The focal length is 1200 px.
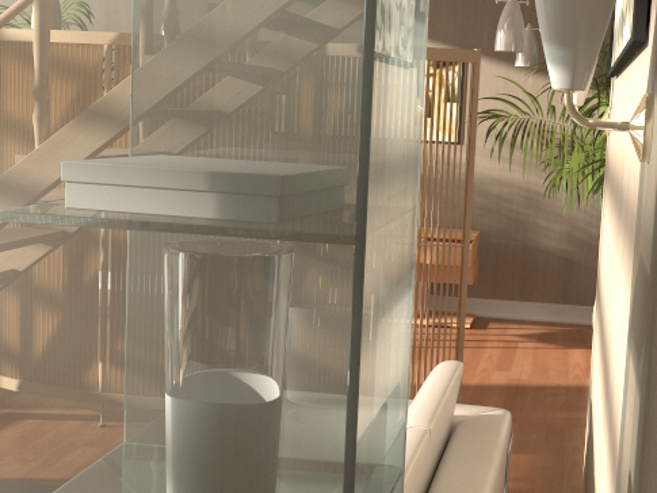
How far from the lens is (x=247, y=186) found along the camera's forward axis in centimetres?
112

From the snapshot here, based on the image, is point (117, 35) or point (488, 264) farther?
point (488, 264)

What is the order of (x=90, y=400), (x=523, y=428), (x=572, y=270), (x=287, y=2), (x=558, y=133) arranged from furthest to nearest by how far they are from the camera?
(x=572, y=270) → (x=558, y=133) → (x=523, y=428) → (x=90, y=400) → (x=287, y=2)

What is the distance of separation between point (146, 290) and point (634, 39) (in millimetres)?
772

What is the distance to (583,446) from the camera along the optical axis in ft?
16.7

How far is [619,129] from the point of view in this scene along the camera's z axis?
138cm

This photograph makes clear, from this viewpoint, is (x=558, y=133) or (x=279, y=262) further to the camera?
(x=558, y=133)

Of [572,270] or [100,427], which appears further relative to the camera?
[572,270]

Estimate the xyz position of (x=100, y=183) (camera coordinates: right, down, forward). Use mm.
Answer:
(-212, -59, 1147)

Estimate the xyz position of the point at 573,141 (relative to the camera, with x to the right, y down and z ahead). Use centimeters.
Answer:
(145, -62, 702)

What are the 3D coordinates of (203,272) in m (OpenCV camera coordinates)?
(-0.12, 0.02, 1.14)

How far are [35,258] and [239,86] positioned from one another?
0.85ft

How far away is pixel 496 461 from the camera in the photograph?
9.40 feet

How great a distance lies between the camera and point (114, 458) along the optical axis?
1.17 meters

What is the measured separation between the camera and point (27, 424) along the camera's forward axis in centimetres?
119

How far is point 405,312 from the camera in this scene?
1.40 meters

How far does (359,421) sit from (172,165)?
0.97ft

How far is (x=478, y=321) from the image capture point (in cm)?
801

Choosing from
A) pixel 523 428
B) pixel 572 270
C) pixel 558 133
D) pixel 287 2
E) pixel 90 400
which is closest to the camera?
pixel 287 2

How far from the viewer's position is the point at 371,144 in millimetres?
1098

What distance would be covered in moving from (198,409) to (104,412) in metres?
0.09

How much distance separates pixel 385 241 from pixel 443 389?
170cm

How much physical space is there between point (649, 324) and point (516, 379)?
17.1 feet
